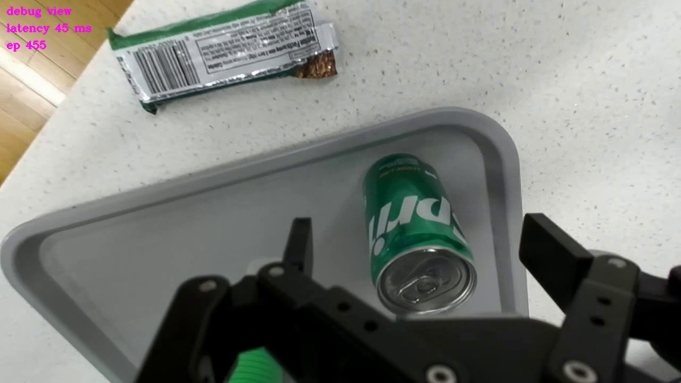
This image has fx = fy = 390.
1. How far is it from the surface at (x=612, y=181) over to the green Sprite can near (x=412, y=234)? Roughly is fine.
approximately 20 cm
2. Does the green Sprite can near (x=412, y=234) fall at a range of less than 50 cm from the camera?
yes
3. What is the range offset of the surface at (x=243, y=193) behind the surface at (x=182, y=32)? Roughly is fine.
approximately 8 cm
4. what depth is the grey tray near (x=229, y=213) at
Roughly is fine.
approximately 31 cm
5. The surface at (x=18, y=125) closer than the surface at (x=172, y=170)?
no
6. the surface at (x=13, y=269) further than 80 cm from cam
no
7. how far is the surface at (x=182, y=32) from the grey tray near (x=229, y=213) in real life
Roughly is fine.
approximately 14 cm
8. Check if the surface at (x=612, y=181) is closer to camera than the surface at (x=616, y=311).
no
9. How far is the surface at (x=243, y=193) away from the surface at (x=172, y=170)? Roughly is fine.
approximately 5 cm
